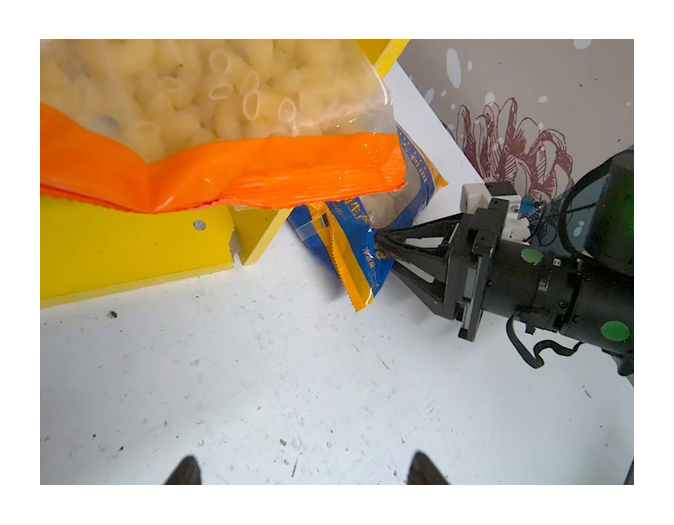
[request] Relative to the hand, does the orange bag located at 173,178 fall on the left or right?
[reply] left
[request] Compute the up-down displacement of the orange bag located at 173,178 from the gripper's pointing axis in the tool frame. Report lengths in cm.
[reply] up 5.5
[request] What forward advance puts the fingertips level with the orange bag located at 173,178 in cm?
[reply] 4.8
